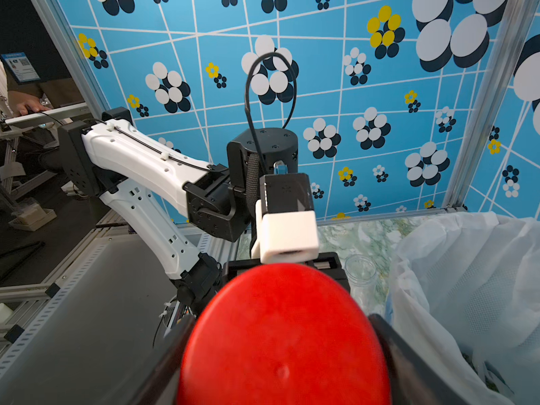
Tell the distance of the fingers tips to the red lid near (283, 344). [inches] ~1.2 inches
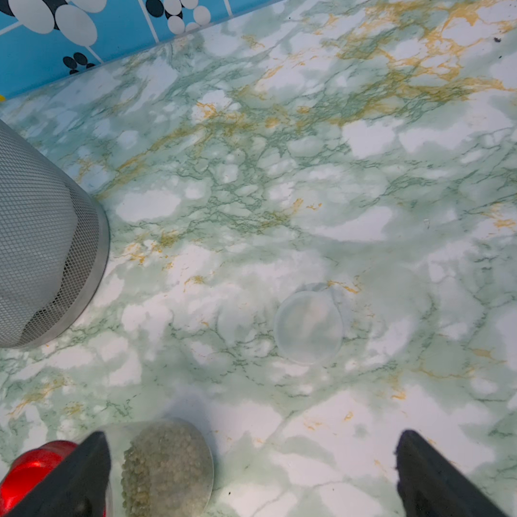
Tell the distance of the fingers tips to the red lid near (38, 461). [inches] ~4.6 inches
